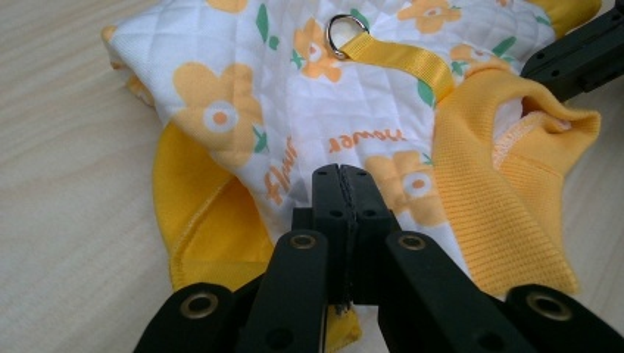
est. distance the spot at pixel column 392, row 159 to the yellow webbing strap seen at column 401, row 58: 51 millimetres
